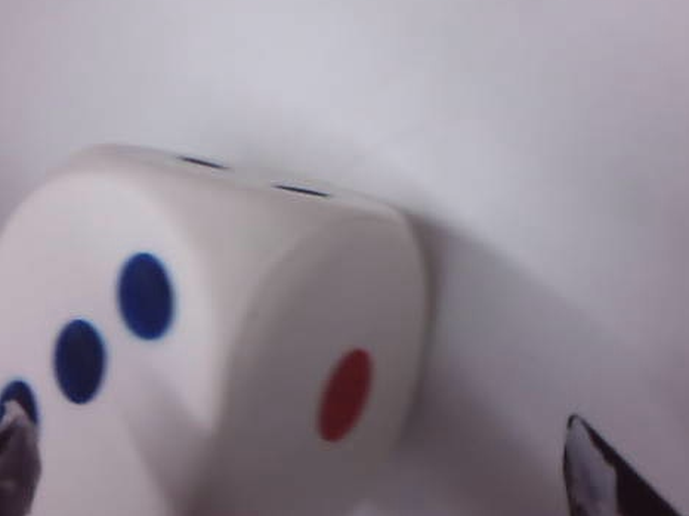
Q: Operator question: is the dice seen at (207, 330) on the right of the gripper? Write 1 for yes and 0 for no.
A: 0
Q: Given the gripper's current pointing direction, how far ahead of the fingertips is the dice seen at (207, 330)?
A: 2.4 cm
